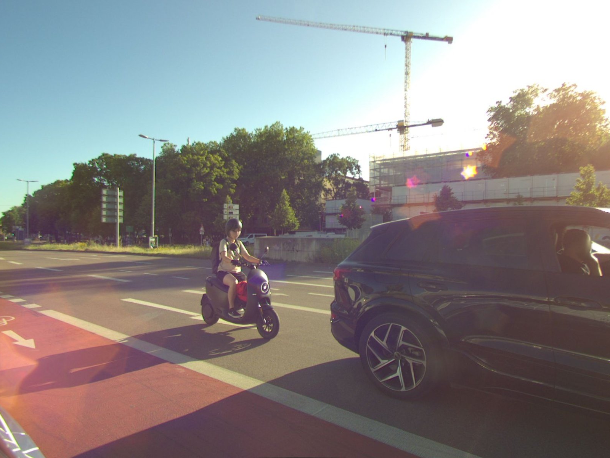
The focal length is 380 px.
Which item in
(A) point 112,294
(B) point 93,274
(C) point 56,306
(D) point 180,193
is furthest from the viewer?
(D) point 180,193

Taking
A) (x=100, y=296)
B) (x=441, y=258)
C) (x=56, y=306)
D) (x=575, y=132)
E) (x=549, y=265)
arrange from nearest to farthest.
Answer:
(x=549, y=265) → (x=441, y=258) → (x=56, y=306) → (x=100, y=296) → (x=575, y=132)

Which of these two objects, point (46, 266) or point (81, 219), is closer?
point (46, 266)

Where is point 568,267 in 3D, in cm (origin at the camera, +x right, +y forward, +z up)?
(193, 281, -27)

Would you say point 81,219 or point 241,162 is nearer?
point 241,162

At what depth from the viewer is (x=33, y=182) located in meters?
48.9

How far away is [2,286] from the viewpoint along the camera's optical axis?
11.4 m

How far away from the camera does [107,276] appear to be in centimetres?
1351

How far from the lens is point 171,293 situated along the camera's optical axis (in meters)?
9.61

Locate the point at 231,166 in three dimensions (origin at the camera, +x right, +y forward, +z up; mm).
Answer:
(-13054, 67620, 10800)

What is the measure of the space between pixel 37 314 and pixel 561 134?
56501 millimetres

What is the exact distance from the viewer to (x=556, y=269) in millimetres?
2740

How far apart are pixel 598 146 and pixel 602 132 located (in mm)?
1647

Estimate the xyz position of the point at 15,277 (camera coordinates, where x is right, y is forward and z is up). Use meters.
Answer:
(-10.61, 13.82, -1.71)

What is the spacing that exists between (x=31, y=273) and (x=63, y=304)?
9.46 m

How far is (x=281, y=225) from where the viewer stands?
137ft

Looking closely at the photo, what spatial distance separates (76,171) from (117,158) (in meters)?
11.9

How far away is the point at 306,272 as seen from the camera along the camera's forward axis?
1384 cm

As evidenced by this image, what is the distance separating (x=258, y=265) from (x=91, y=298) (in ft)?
18.4

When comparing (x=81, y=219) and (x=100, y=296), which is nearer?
(x=100, y=296)

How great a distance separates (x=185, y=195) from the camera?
211 feet

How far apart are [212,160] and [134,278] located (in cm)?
5472

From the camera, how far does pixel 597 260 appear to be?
130 inches
